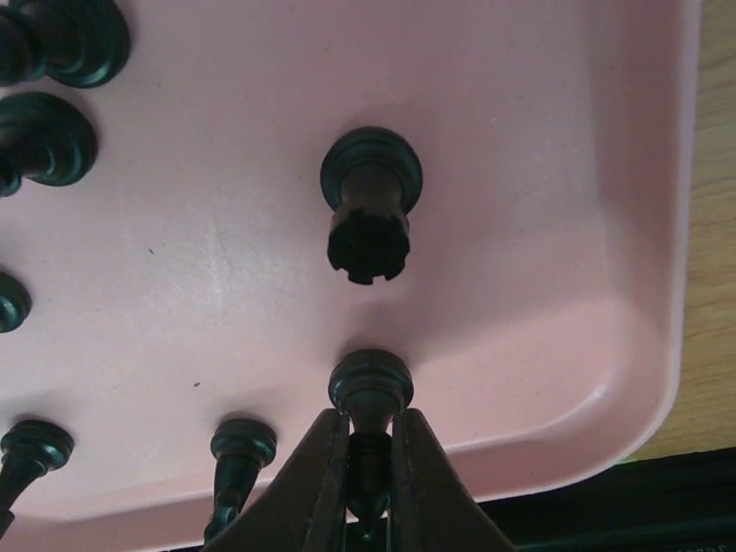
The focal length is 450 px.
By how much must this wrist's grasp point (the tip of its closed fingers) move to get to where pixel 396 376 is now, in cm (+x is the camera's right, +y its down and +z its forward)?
(0.5, -1.1, 0.8)

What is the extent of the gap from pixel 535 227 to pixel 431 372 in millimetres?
43

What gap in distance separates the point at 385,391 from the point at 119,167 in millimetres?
70

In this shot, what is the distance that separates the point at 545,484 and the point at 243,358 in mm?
84

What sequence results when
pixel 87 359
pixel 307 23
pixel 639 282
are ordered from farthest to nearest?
1. pixel 87 359
2. pixel 639 282
3. pixel 307 23

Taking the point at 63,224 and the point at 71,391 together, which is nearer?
the point at 63,224

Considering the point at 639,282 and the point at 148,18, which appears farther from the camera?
the point at 639,282

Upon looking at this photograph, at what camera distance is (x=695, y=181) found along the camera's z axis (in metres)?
0.08

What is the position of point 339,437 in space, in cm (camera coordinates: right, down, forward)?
(-0.5, 2.7, 7.5)

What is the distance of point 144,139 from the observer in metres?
0.08

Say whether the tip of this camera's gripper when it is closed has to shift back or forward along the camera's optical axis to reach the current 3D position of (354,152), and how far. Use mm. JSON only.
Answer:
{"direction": "back", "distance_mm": 22}

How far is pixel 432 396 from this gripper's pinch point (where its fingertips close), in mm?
25

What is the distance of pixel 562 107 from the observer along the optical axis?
0.07 m

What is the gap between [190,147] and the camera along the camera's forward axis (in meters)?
0.08

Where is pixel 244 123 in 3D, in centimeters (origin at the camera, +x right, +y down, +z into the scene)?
(-2.1, -2.6, 7.7)

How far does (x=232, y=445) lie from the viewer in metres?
0.12

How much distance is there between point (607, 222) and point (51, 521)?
7.65 inches

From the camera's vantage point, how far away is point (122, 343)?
107mm

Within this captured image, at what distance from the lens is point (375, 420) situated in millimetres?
96

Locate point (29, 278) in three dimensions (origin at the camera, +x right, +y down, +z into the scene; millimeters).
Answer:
(-73, 1, 96)

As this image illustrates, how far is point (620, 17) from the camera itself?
0.07 metres

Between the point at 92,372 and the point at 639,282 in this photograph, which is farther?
the point at 92,372

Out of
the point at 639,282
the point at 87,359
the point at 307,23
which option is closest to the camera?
the point at 307,23

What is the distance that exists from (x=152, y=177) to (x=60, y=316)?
46 millimetres

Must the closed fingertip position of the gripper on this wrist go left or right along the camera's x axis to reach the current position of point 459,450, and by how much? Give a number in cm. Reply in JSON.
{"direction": "right", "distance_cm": 2.4}

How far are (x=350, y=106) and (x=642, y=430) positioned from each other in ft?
0.31

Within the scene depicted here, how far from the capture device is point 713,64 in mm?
72
